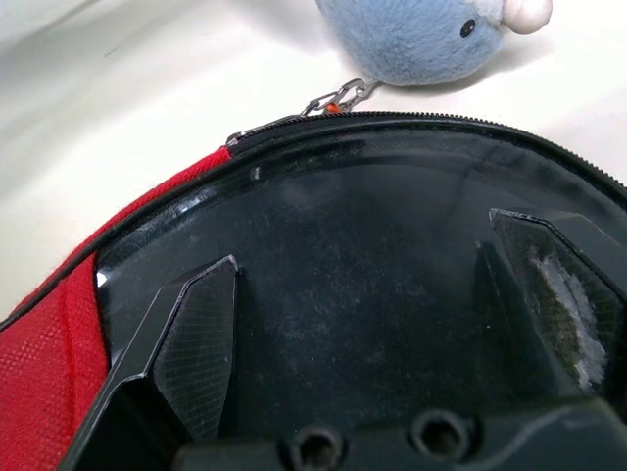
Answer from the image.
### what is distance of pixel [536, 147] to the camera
Approximately 4.2 inches.

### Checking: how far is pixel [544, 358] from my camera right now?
Approximately 3.1 inches.

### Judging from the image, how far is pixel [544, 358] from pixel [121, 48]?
Approximately 8.5 inches.

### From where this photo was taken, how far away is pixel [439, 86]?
Approximately 5.8 inches.

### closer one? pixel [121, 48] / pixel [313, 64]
Pixel [313, 64].

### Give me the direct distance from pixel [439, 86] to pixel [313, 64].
Approximately 2.1 inches.

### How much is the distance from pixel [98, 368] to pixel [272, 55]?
Approximately 5.6 inches.

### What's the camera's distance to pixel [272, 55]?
Approximately 6.7 inches.

